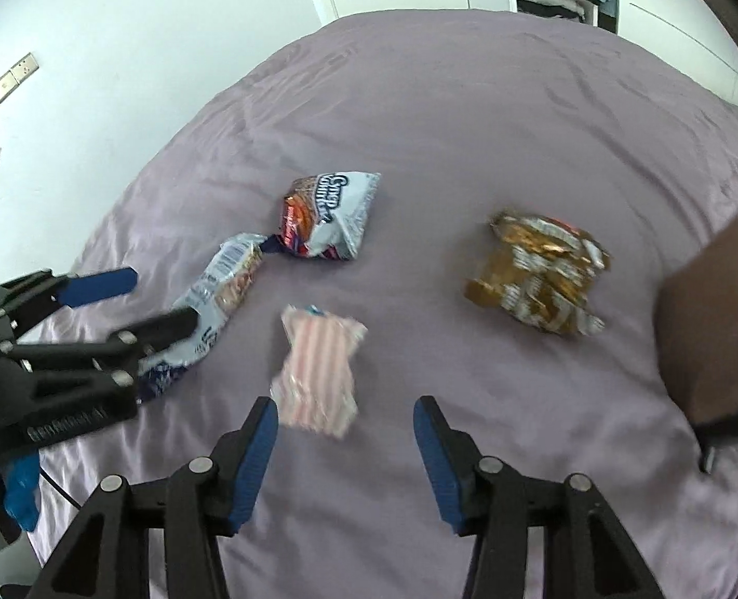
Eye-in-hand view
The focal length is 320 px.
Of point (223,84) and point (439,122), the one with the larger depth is point (223,84).
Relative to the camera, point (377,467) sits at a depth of 13.5 cm.
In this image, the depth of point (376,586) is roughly 10.3 cm.
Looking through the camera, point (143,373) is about 15.2 cm away.
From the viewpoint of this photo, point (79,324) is 21.3 cm away.
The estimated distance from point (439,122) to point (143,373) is 31.6 cm.
